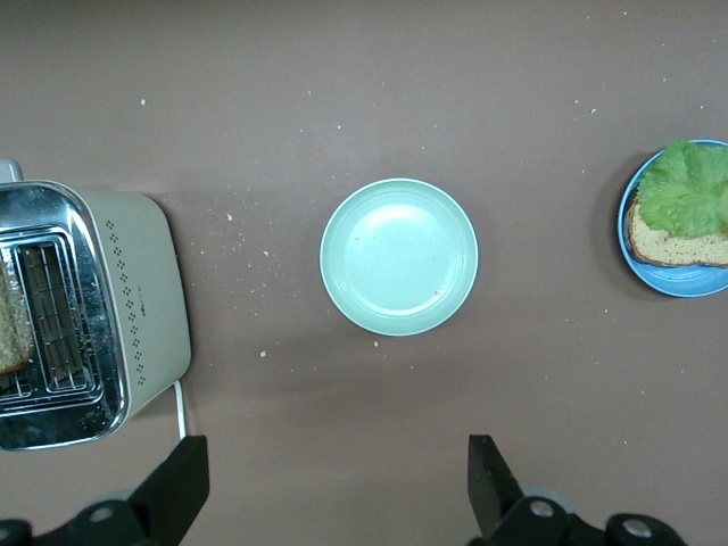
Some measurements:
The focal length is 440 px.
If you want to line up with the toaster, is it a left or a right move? With the gripper as reference, the toaster sits to the left.
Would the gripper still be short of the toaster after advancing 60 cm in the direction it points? No.
